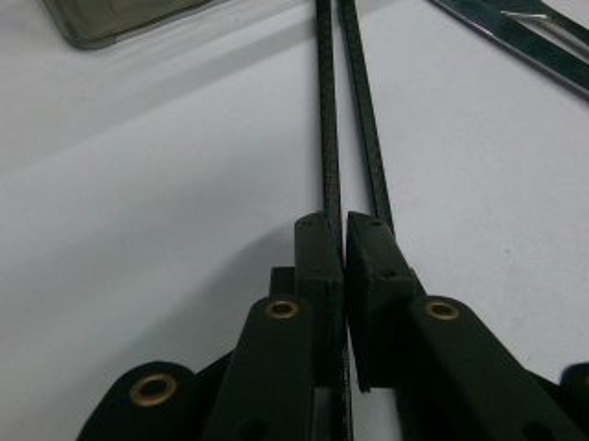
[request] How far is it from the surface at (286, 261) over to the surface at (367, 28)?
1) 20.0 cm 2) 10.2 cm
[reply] 2
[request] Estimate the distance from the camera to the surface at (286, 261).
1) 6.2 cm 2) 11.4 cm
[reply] 2
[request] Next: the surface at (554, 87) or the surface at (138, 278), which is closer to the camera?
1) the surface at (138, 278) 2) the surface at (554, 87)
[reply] 1
